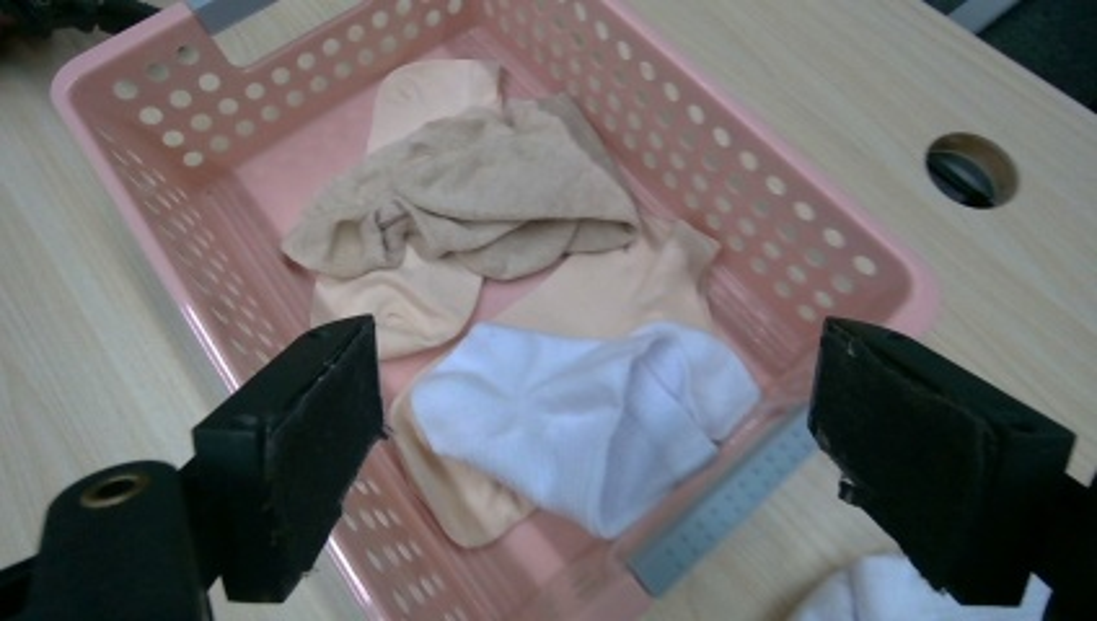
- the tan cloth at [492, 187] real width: 7.8cm
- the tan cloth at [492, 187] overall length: 16.8cm
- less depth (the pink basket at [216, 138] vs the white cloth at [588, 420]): the white cloth
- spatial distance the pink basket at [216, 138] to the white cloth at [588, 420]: 23.6cm
